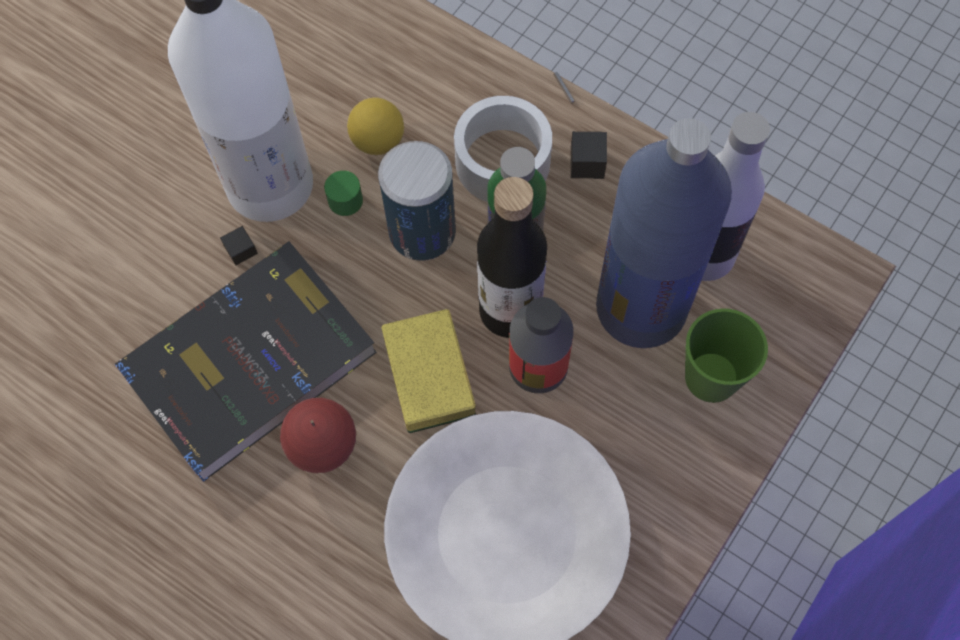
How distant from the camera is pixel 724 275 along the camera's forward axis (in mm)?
1173

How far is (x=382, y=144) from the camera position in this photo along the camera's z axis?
1.192 metres

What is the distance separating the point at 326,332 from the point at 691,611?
1.074m

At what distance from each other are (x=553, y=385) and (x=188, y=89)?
41.4 cm

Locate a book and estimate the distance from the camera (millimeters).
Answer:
(245, 359), 1119 millimeters

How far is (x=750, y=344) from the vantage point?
1.088 metres

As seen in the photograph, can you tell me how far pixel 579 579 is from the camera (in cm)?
105.6

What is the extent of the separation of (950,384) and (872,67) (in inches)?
25.73

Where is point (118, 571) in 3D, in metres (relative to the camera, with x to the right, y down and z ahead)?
(-0.319, 0.222, 1.072)

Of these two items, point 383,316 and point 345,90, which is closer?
point 383,316

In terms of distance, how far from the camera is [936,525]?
4.549 ft

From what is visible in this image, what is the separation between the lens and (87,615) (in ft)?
3.472

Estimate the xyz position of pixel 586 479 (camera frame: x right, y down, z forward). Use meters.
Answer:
(0.095, 0.142, 1.084)

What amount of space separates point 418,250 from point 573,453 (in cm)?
24.4

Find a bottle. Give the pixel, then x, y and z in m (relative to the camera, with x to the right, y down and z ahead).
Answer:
(540, 346), at (0.052, 0.023, 1.040)

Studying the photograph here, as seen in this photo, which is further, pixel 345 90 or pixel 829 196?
pixel 829 196

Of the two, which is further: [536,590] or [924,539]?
[924,539]

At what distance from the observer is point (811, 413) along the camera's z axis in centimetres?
209.4

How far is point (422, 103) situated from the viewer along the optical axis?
1.252m
